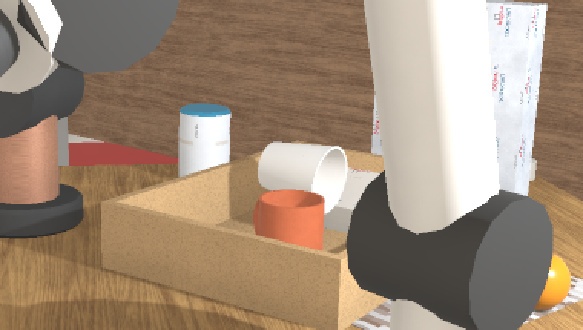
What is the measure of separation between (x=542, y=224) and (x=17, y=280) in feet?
1.87

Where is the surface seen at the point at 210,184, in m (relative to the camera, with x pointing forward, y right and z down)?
(1.212, -0.100, 0.025)

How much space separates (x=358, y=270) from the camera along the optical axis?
0.77 meters

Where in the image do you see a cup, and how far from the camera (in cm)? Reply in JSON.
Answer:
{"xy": [301, 169], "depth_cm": 116.0}

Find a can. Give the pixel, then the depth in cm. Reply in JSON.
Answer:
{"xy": [203, 137], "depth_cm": 139.0}

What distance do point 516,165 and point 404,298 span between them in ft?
1.75

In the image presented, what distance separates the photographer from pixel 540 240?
0.74m

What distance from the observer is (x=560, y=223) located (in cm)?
130.4

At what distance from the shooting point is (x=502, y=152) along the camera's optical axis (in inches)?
48.86

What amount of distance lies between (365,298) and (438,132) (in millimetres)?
331

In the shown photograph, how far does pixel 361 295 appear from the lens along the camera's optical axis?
959 millimetres

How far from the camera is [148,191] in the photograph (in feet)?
3.65

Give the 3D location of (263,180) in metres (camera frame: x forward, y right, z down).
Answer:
(1.202, -0.035, 0.019)

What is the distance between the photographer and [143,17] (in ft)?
1.89

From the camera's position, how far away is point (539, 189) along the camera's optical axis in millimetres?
1469
